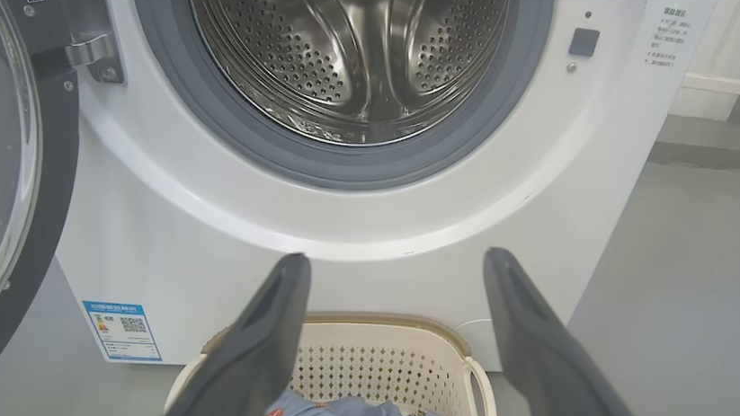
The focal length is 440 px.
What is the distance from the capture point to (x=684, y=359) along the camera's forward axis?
25.03 inches

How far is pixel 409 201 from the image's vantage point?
441mm

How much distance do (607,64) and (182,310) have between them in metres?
0.49

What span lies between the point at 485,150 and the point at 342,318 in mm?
244

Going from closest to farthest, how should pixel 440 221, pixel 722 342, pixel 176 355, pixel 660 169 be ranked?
pixel 440 221, pixel 176 355, pixel 722 342, pixel 660 169

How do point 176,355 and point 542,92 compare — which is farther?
point 176,355

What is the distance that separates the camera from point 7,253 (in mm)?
297

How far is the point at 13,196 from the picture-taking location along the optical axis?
291 millimetres

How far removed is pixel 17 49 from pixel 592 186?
1.485ft

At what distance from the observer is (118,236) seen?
445 millimetres

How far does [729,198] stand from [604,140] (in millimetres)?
967

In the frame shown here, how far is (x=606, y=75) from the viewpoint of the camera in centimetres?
35.7

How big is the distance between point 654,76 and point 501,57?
0.13m

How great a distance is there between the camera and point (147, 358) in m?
0.55

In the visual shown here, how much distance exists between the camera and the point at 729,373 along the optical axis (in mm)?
619

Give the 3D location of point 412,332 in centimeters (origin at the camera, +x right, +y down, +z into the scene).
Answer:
(4.8, 14.1, 50.5)

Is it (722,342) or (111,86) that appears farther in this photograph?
(722,342)

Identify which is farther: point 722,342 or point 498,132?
point 722,342

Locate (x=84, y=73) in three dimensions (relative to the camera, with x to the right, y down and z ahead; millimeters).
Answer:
(-222, -105, 356)

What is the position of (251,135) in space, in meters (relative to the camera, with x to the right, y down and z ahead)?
(-0.104, -0.064, 0.400)

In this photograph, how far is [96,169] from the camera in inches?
15.80

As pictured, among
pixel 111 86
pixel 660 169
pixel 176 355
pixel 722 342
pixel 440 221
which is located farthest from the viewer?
pixel 660 169

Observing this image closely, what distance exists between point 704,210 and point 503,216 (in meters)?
0.87
